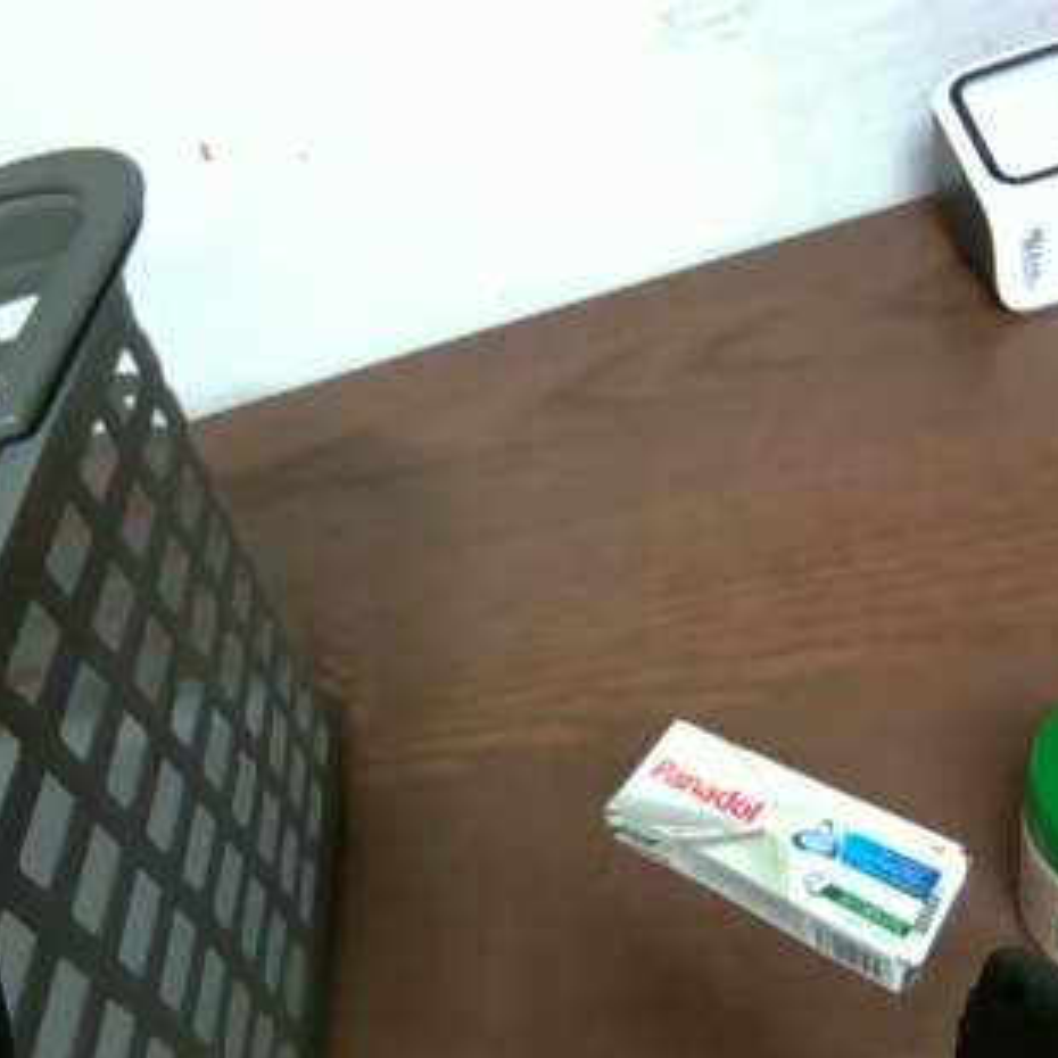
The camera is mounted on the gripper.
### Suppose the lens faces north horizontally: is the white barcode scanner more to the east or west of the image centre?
East.

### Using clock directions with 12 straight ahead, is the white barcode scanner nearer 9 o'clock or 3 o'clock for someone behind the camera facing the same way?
3 o'clock.

